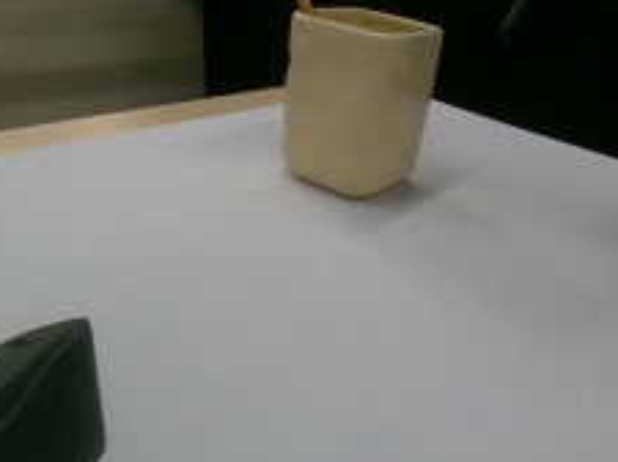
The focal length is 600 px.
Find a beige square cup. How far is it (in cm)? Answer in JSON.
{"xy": [361, 70], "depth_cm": 36.4}
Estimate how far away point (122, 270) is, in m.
0.309
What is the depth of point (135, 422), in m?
0.224
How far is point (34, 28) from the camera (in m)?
1.392
